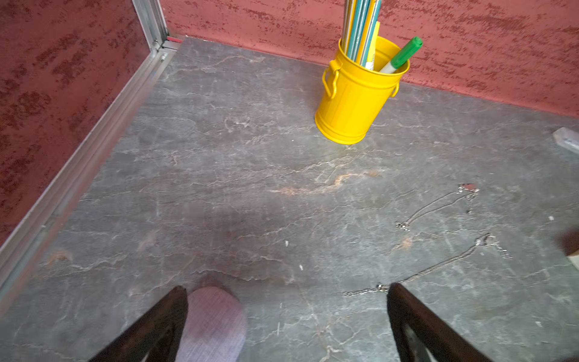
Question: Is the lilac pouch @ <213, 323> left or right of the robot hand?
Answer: left

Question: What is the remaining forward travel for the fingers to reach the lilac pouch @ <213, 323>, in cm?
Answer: roughly 3.4 cm

